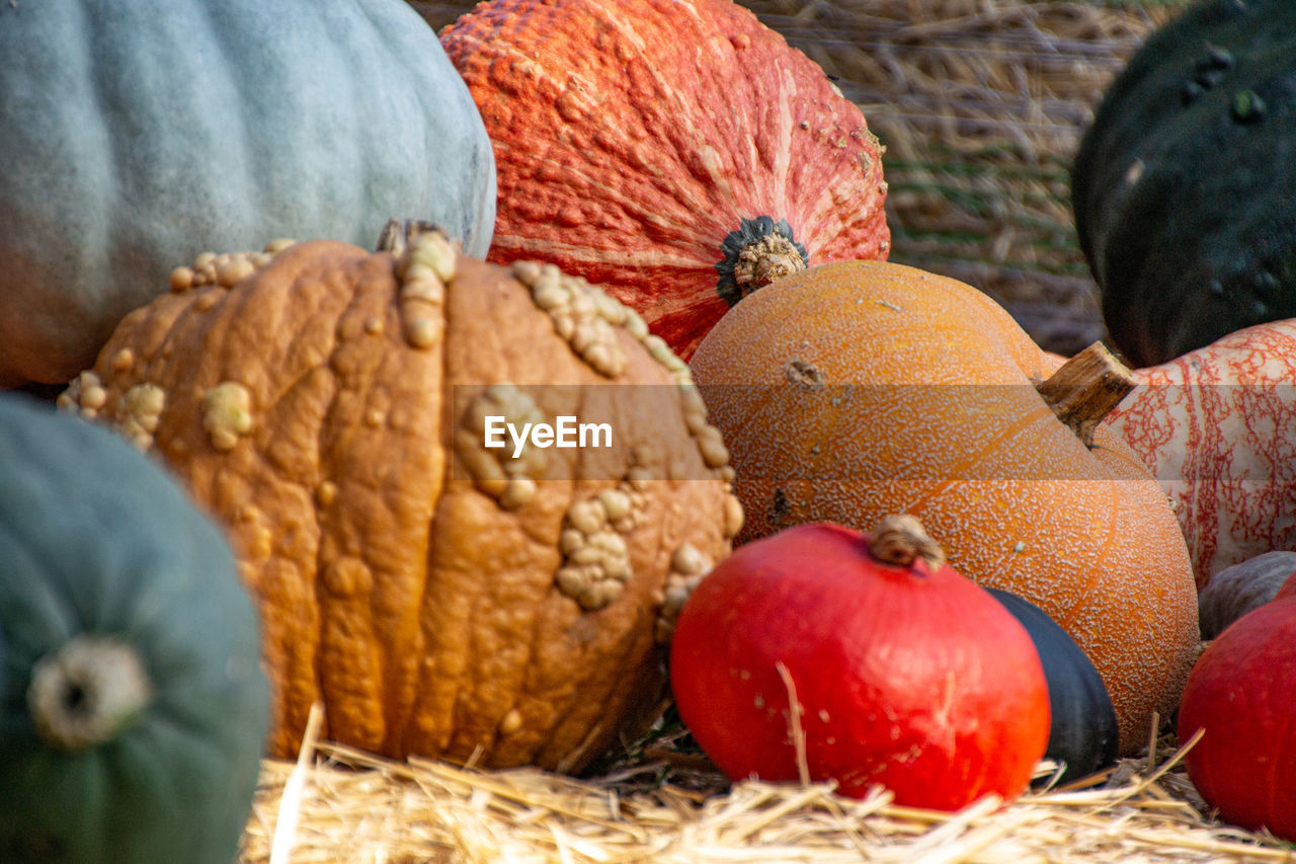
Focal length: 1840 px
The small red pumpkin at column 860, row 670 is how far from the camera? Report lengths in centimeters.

73.9 cm from the camera.

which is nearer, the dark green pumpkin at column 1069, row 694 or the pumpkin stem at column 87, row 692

Should be the pumpkin stem.

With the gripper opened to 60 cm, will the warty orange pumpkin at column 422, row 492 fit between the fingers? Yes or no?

Yes

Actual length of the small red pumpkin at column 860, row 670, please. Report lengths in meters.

0.157 m or so.

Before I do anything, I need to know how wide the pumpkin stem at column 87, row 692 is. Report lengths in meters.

Best guess: 0.038 m.

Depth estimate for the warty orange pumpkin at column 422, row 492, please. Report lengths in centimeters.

It's about 78.0 cm away.

